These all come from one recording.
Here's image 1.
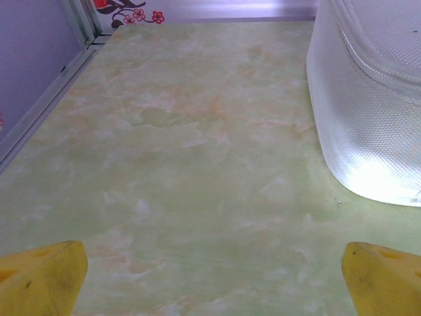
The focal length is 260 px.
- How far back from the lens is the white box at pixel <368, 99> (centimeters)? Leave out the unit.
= 13.8
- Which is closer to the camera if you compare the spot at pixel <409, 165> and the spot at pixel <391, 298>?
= spot at pixel <391, 298>
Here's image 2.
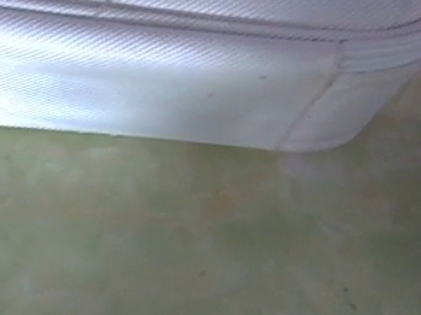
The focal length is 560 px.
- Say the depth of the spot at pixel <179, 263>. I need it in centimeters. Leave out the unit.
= 25.0
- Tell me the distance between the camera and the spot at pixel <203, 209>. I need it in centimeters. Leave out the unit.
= 26.1
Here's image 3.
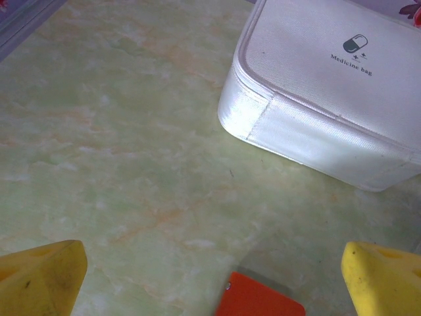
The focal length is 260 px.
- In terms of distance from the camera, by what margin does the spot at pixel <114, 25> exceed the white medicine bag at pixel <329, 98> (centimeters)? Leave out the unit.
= 11.1
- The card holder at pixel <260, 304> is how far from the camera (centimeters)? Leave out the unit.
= 23.4
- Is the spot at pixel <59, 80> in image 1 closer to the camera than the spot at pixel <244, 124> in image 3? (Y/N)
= N
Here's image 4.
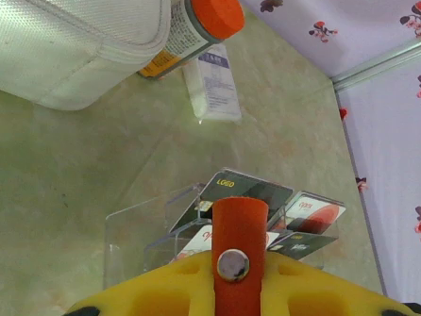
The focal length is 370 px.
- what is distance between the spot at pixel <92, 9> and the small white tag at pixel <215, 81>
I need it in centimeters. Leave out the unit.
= 21.6
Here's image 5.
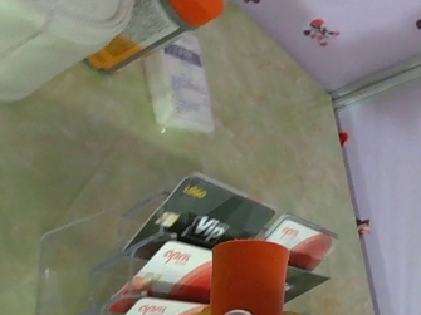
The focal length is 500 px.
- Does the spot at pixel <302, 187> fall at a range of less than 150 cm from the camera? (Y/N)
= Y
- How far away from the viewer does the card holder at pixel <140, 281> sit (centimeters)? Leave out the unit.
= 26.4
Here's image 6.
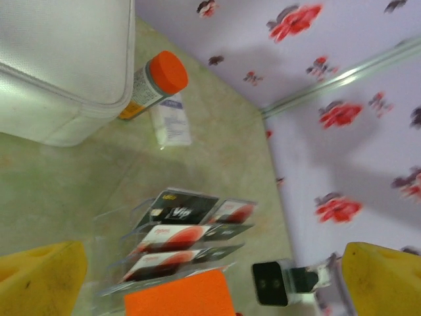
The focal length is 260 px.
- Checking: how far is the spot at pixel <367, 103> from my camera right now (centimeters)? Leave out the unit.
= 72.5
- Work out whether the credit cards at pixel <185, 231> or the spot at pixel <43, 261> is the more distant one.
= credit cards at pixel <185, 231>
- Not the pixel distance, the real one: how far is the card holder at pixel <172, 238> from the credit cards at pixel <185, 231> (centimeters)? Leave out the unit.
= 1.6
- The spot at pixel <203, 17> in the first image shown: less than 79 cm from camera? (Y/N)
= Y
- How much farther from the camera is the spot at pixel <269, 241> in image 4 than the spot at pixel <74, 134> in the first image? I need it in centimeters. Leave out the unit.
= 5.1
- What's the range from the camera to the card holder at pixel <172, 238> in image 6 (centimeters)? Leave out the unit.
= 27.8
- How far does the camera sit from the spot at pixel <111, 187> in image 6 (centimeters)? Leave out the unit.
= 32.6
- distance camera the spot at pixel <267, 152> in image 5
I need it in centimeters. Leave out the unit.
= 60.0
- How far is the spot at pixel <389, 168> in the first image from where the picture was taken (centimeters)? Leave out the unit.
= 15.3
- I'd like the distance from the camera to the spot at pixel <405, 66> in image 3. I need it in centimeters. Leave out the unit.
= 31.2
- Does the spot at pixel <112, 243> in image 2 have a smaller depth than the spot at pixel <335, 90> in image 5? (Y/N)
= Y
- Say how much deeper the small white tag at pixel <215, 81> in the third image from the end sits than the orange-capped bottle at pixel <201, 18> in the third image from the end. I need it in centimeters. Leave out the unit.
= 11.9
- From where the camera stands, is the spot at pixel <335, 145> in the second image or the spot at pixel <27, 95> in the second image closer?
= spot at pixel <27, 95> in the second image
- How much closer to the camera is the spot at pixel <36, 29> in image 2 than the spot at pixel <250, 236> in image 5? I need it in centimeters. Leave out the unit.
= 13.3
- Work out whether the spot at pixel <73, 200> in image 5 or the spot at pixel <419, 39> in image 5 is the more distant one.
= spot at pixel <419, 39> in image 5
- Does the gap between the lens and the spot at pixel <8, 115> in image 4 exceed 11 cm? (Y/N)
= Y
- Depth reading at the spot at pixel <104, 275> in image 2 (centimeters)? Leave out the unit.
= 24.1
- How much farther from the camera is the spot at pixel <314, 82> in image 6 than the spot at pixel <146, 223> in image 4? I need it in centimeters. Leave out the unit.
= 47.1
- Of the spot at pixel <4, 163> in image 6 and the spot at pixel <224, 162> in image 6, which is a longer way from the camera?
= spot at pixel <224, 162> in image 6
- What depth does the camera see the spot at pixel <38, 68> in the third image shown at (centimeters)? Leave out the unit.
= 31.7
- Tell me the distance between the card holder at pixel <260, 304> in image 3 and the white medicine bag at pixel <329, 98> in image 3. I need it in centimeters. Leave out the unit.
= 21.2
